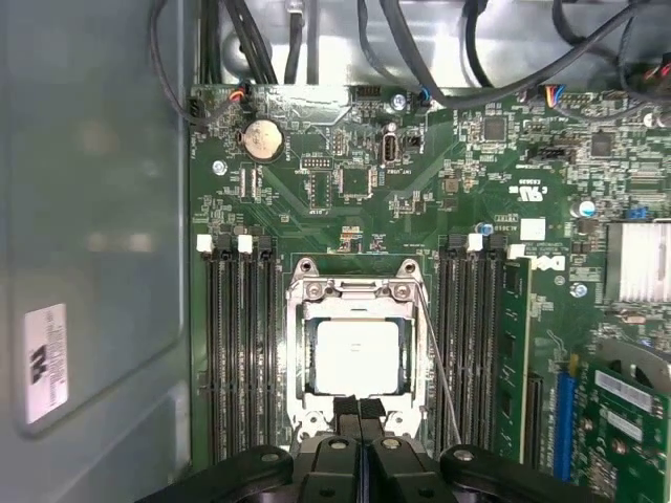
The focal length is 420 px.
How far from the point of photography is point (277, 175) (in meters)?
0.225

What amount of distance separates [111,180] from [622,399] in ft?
0.763

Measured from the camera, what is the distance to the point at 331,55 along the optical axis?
23.6 centimetres

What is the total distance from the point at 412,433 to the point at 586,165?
177 mm

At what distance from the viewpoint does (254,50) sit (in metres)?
0.231

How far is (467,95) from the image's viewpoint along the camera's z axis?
214 mm

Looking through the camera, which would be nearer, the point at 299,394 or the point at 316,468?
the point at 316,468

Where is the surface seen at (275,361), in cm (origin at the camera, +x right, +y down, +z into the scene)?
(-3.3, 5.8, 22.9)

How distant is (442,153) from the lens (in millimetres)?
225

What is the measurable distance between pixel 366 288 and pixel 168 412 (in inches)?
4.82

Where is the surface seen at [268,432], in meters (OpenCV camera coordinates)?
(-0.037, 0.099, 0.232)

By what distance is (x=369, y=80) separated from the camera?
236 millimetres

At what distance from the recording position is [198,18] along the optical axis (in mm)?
234

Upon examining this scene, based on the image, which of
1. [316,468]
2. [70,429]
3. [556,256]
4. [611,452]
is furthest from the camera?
[556,256]

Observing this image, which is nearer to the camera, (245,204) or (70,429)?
(70,429)

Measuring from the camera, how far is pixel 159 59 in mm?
181

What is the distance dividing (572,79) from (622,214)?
8.2 cm
